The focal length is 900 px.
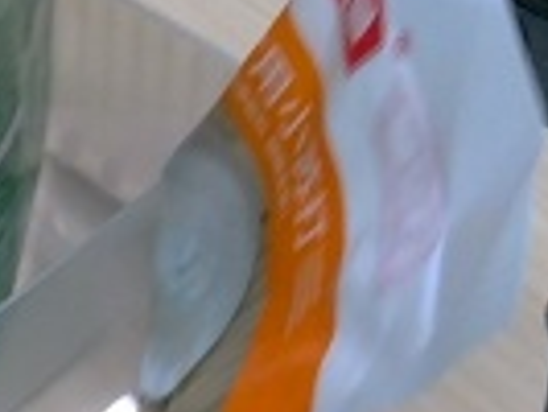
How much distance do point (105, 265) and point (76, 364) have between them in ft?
0.153

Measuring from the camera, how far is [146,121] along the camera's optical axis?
1.172 feet

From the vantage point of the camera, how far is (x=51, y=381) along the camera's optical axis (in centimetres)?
32.2

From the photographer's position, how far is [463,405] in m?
0.350

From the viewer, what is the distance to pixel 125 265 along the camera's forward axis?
1.058ft

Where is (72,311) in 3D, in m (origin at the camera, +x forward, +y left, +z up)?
(0.308, 0.071, -0.037)

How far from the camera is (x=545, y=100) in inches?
64.88

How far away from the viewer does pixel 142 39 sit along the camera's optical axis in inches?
13.24

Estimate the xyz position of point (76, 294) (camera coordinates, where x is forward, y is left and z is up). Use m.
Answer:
(0.304, 0.069, -0.030)

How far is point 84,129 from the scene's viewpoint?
0.392 m

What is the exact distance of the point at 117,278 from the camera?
322 millimetres
